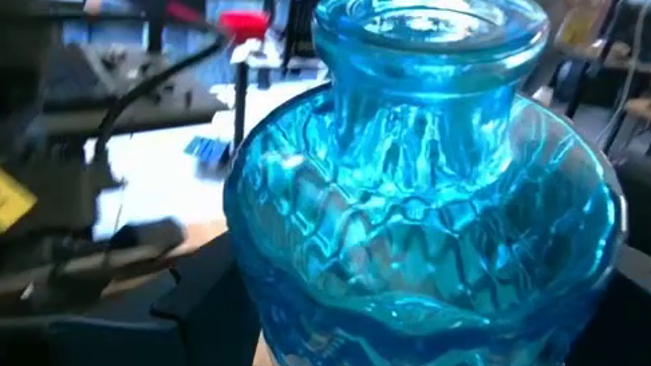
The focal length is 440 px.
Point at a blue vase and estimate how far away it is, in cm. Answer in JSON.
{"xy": [425, 203], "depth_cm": 6.6}
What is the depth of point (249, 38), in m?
2.665
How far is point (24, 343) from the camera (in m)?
0.034
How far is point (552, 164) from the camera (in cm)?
7.0
